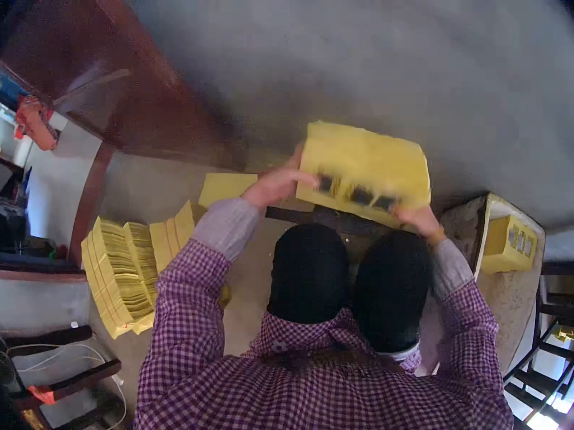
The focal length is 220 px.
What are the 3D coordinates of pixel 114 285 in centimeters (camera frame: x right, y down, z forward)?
(-63.4, 25.7, 59.4)

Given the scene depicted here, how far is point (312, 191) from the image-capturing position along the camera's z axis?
0.401 meters

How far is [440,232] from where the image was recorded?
1.107 feet

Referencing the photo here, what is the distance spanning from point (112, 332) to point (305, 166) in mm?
925

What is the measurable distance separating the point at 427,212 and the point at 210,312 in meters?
0.390

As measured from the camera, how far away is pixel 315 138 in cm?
33.0

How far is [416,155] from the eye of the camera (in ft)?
1.054

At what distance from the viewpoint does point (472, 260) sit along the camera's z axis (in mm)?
423

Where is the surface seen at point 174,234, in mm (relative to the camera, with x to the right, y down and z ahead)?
(-411, 73, 730)

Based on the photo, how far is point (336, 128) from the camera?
329mm

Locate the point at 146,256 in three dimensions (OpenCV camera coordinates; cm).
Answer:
(-60.8, 17.6, 80.3)

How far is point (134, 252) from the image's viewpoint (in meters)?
0.746

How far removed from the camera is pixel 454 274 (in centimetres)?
30.1

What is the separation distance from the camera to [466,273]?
0.289 m

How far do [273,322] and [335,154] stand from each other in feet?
0.977

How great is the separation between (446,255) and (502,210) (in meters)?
0.359
